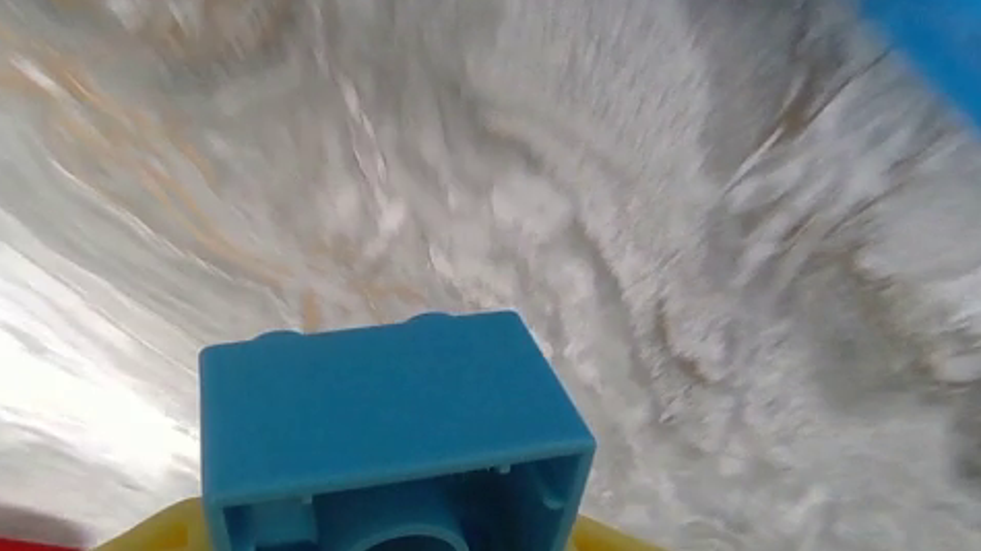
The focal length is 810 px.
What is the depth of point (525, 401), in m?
0.067
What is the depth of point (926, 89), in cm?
23.5
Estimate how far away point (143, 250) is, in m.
0.182
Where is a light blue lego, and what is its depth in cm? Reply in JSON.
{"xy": [395, 469], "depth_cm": 6.2}
